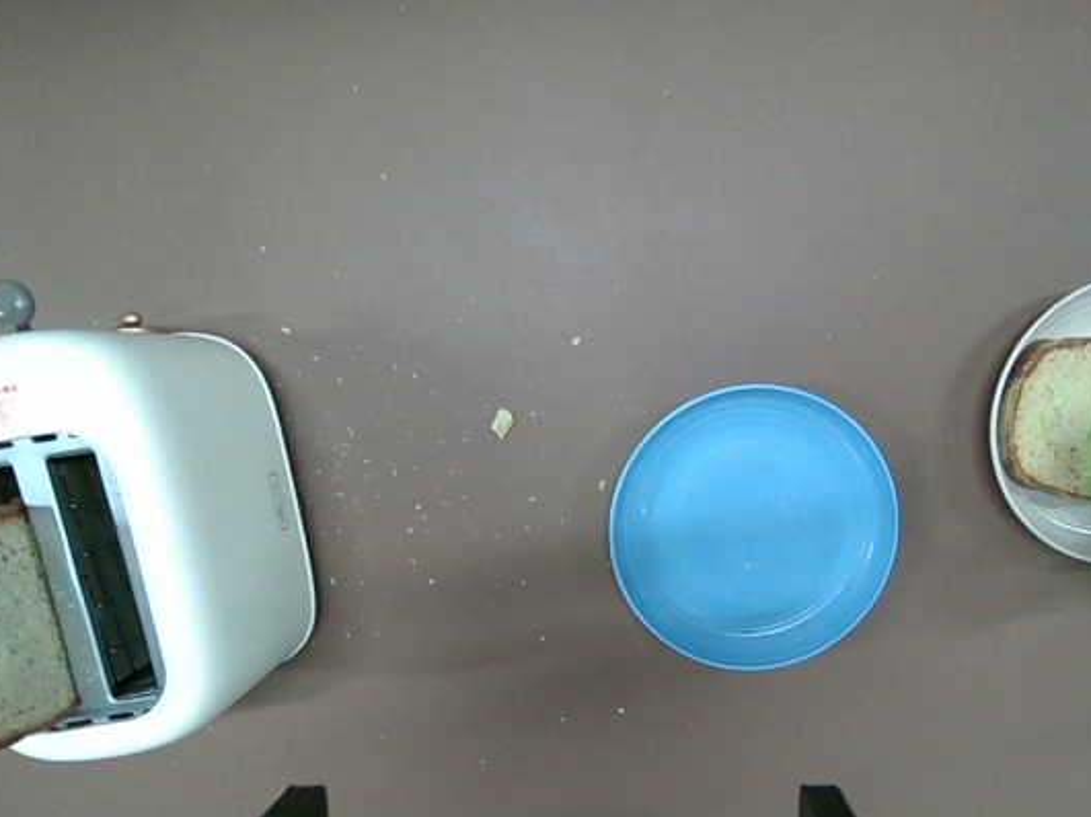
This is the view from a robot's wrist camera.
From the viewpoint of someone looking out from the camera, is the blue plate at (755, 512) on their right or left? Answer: right
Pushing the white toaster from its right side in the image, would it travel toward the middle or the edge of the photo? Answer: the edge
